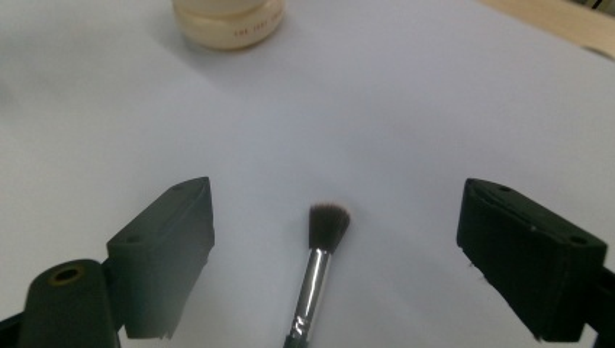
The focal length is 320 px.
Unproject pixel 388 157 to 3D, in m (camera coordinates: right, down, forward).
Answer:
(0.057, -0.012, 0.220)

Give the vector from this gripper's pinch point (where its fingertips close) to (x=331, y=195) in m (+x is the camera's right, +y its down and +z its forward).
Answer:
(0.007, 0.005, 0.094)

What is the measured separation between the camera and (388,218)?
0.197 meters

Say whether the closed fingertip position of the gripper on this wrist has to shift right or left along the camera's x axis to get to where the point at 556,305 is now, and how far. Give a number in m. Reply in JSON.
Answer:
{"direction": "right", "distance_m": 0.047}

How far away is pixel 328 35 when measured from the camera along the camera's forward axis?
0.952ft

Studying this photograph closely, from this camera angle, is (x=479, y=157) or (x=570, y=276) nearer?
(x=570, y=276)

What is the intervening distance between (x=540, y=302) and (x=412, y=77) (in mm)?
219

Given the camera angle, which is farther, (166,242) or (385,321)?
(385,321)

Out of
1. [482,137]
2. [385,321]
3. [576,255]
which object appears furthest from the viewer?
[482,137]

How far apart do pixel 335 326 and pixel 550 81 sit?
0.252 meters

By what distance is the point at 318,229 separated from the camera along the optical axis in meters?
0.182

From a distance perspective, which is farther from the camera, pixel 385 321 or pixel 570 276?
pixel 385 321

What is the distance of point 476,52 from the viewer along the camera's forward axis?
27.1 centimetres

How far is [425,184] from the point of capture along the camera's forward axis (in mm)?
208

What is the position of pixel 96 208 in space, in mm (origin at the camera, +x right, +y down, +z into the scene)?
(-140, 22, 208)

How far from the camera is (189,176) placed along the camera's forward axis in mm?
218

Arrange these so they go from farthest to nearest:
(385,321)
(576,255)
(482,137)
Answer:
(482,137), (385,321), (576,255)

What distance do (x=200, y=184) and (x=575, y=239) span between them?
9.4cm

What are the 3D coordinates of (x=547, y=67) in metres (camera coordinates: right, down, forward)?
(0.200, -0.089, 0.259)

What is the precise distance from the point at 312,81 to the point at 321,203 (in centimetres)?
11.1

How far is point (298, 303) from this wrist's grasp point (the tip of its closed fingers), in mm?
86

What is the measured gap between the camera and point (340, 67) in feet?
0.879

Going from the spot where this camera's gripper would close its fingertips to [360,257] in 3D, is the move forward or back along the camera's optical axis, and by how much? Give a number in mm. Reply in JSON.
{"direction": "forward", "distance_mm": 73}

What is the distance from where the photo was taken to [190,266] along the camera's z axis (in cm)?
8.4

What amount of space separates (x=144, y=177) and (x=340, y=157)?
0.451 feet

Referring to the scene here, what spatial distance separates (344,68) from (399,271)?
171 millimetres

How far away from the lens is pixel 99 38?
301 mm
